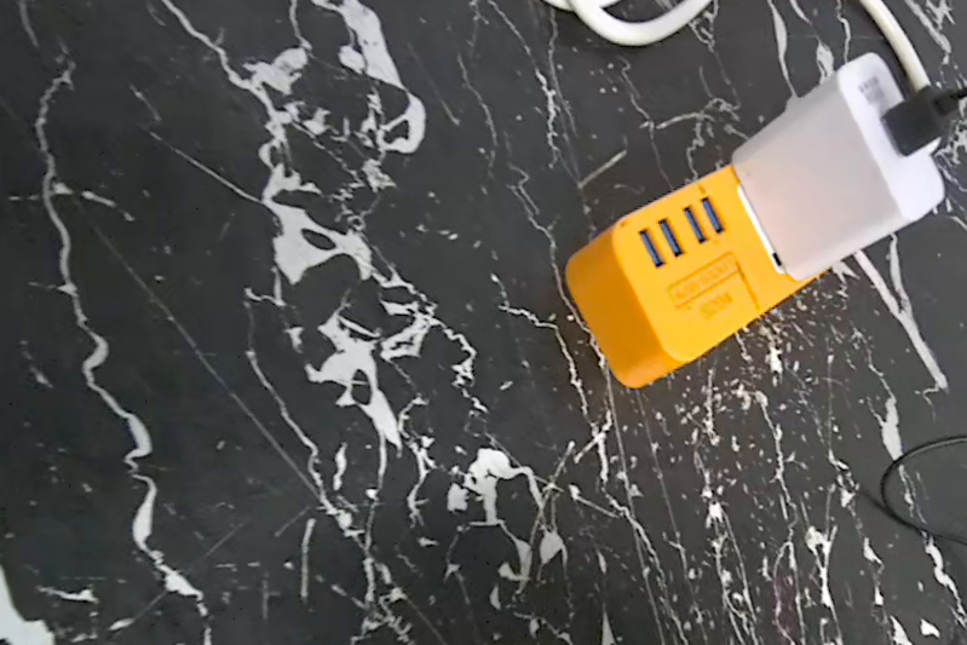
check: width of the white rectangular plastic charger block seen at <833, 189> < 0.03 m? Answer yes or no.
no
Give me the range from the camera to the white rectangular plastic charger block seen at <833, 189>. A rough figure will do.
0.26 m
